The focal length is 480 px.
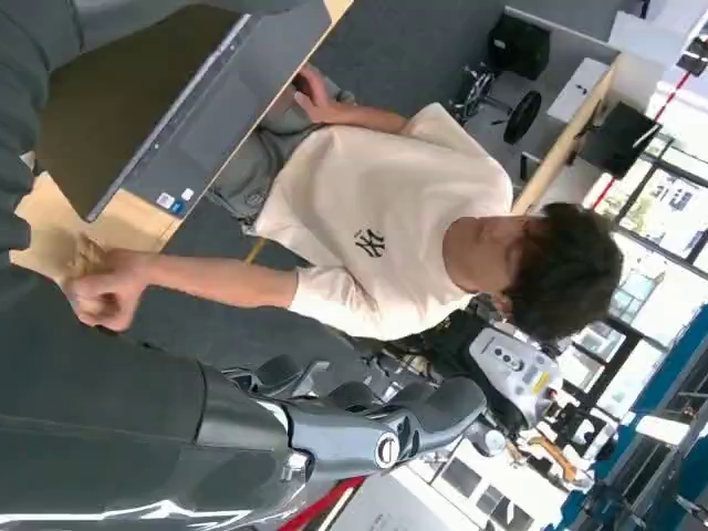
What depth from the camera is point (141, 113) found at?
30.5cm

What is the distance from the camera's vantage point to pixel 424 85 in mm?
2682

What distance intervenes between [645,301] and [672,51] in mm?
2781

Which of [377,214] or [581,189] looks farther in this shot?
[581,189]

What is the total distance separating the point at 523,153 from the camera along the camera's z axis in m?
2.80

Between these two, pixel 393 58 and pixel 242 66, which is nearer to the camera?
pixel 242 66

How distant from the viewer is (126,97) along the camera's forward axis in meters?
0.33

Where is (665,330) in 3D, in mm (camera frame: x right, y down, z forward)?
(3662, 764, 5577)

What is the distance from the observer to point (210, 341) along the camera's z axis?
2357 millimetres

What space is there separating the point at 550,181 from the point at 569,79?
0.62 meters

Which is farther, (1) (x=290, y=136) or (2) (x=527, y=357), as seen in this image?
(2) (x=527, y=357)

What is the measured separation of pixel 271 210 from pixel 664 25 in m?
5.43

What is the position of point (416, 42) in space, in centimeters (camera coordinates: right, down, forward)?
(31.0, -111.0, 238.1)

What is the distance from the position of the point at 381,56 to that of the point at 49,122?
204.0 centimetres

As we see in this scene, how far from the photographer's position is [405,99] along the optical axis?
2591mm

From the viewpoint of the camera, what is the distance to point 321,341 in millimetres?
3450

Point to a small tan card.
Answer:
(86,258)

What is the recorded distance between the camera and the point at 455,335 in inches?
83.06
